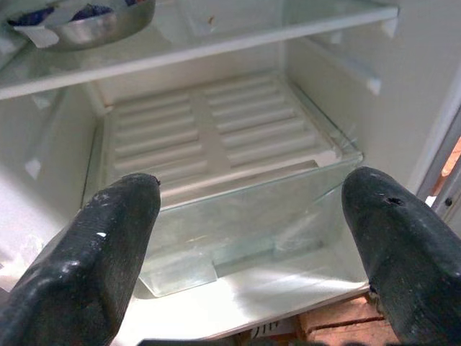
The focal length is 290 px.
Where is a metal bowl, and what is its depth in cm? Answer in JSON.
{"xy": [95, 32], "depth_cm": 26.2}
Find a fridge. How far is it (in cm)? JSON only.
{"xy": [250, 104], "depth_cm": 45.4}
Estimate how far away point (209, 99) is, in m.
0.476
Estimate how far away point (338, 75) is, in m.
0.385
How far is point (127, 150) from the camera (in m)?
0.410
